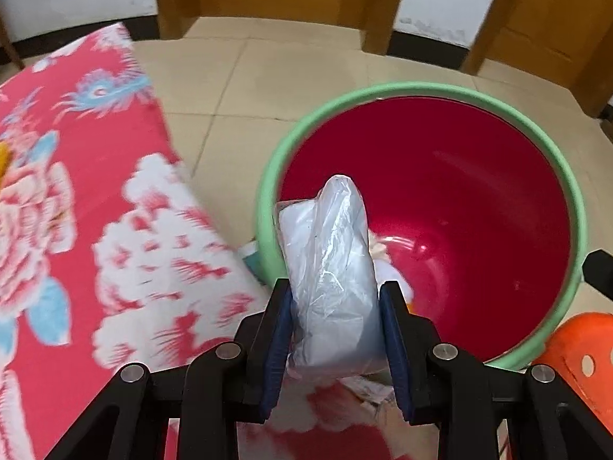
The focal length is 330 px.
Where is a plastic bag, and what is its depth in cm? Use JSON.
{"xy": [337, 340], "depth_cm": 9.5}
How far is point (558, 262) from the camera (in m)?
0.213
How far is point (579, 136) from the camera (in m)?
1.284
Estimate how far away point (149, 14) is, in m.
1.046
